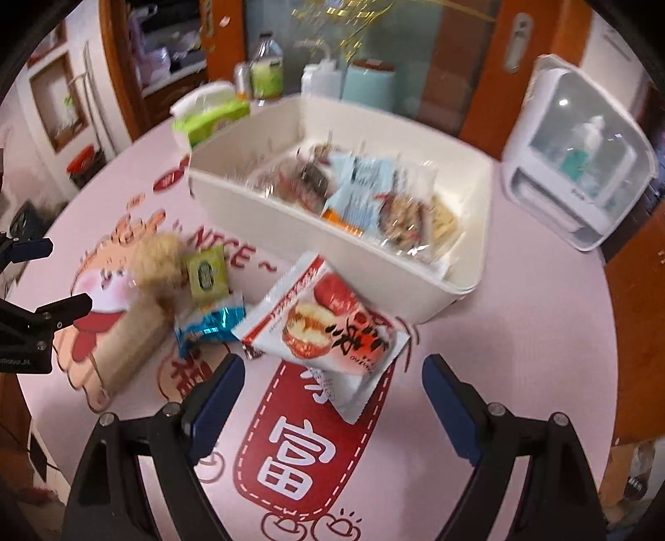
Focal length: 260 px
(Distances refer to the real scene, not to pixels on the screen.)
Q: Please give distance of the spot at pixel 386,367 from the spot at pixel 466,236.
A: 156 mm.
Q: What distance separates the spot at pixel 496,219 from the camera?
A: 331 mm.
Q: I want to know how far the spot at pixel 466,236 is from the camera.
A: 236 mm.
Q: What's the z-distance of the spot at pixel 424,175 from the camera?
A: 261 mm.
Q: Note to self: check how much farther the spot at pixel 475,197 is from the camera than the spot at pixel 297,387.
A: 64 mm.
